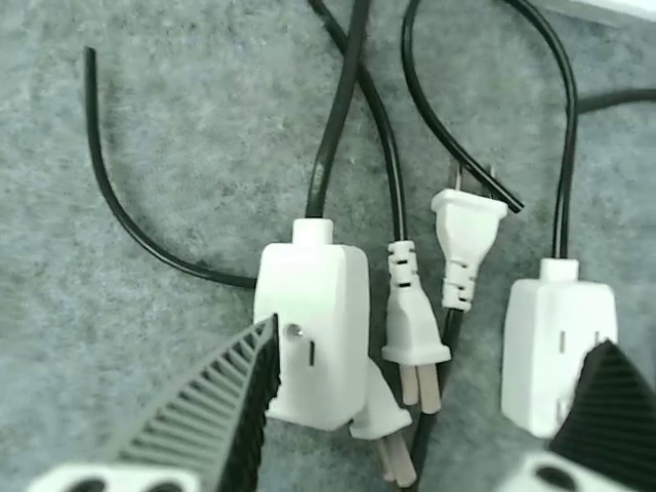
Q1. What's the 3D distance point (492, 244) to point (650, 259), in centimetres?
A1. ~6.6 centimetres.

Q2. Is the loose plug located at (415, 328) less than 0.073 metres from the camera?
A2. No.

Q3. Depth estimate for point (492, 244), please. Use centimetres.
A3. ~14.7 centimetres.

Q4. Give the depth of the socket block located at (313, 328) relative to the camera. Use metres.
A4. ~0.115 metres.

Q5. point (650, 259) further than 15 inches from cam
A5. No.

